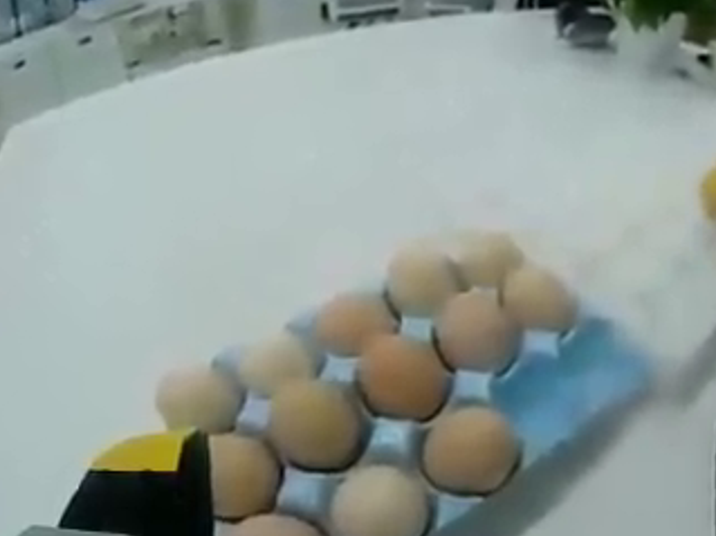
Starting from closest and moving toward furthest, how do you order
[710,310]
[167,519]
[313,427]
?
[167,519]
[313,427]
[710,310]

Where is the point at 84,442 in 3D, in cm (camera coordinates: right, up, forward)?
(-18.1, -11.5, 25.7)

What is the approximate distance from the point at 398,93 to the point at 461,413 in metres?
0.561

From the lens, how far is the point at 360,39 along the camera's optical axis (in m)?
0.971

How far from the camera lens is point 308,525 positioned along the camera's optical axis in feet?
0.586

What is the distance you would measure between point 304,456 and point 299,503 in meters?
0.022

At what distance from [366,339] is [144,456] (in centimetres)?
16.0

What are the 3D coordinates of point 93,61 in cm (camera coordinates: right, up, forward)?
(-145.9, 100.0, 207.4)

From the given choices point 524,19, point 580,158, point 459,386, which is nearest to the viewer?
point 459,386

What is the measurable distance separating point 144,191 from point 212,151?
0.104m

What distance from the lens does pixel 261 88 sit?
2.408 feet

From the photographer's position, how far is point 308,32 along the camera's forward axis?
2.549 m

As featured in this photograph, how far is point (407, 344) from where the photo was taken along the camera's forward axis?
232mm

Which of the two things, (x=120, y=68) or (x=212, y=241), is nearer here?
(x=212, y=241)

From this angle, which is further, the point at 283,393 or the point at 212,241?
the point at 212,241

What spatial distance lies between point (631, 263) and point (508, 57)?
65.2 centimetres

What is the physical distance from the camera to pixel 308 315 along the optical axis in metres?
0.272

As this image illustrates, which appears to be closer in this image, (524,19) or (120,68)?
(524,19)

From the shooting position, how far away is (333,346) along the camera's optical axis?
25.0 centimetres

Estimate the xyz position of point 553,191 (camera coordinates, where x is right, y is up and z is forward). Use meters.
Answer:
(0.164, 0.063, 0.376)

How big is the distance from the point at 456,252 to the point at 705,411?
19.0 centimetres

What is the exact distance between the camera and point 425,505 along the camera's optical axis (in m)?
0.181

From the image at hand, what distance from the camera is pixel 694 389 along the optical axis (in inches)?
9.25
